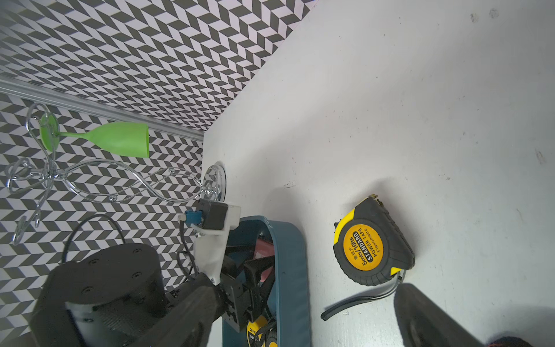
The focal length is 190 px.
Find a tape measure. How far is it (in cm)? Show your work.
Pixel: (373, 251)
Opposite edges: (339, 264), (398, 227)
Apparent size = sqrt((398 - 339)**2 + (264 - 227)**2) = 70 px
Actual size ~ 6.7 cm
Depth = focal length * actual size / apparent size = 190 * 6.7 / 70 = 18.2 cm
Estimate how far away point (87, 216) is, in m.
0.543
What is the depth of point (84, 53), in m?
0.418
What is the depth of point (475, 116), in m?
0.163
